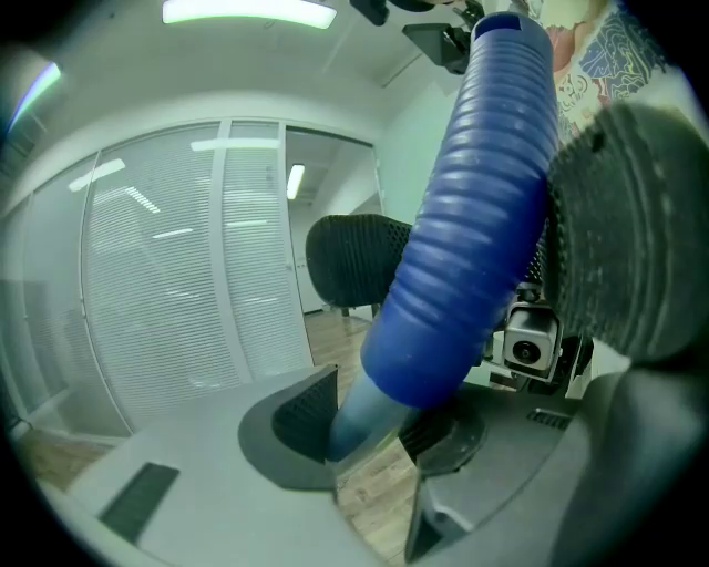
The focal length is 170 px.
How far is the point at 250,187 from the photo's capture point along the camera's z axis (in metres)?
0.976

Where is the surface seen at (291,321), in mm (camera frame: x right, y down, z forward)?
(-487, 283, 1142)

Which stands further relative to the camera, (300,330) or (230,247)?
(300,330)

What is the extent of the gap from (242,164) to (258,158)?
0.438 ft

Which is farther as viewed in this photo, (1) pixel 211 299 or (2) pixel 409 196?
(2) pixel 409 196

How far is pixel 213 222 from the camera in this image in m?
0.858

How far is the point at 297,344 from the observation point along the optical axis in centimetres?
115.7

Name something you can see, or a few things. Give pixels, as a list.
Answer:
- blue mop handle (465,223)

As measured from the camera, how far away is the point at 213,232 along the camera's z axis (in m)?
0.863

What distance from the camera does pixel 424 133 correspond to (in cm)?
100.1

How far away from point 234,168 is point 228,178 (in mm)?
91

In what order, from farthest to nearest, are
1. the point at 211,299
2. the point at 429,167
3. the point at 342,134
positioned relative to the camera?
the point at 342,134 > the point at 429,167 > the point at 211,299

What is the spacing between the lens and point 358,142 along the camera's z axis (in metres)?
1.447

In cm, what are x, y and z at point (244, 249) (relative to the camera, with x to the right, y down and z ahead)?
(-76.9, -22.1, 97.8)

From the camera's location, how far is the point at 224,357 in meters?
0.888

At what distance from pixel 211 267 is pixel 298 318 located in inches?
27.24

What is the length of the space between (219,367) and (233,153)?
1536 mm

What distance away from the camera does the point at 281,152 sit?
3.498 feet
